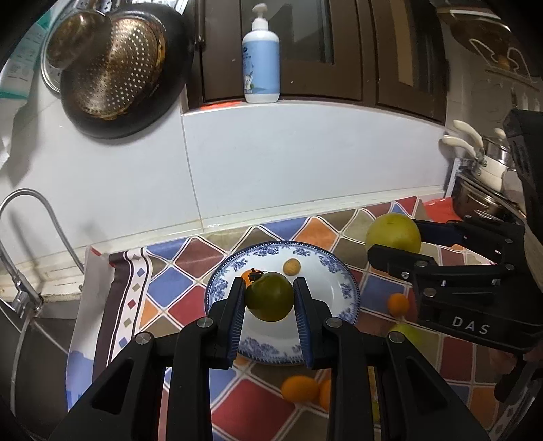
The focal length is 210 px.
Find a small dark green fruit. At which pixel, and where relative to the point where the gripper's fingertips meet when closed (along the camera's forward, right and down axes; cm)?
(269,296), offset (-2.7, 0.1, -0.1)

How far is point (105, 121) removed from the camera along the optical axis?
19.2cm

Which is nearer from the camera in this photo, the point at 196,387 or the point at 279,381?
the point at 196,387

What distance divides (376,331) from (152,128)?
0.429 m

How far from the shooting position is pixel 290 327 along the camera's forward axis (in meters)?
0.244

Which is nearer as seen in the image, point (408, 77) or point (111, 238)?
point (111, 238)

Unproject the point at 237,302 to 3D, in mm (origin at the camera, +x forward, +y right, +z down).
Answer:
(92, -15, 33)

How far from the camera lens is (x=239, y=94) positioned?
31.3cm

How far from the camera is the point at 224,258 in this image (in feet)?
1.178

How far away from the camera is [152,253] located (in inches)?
12.90

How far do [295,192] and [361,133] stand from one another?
0.179 m

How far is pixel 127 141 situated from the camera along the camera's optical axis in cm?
24.7

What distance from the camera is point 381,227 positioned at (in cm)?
14.1

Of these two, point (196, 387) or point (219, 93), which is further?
point (219, 93)

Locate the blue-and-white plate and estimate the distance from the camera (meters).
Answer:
(342,271), 0.307 meters

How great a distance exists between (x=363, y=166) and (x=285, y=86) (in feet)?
0.740

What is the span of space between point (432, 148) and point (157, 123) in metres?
0.638

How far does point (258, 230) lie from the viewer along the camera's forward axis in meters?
0.366

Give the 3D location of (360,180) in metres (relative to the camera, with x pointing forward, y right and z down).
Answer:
(0.404, 0.193, -0.106)
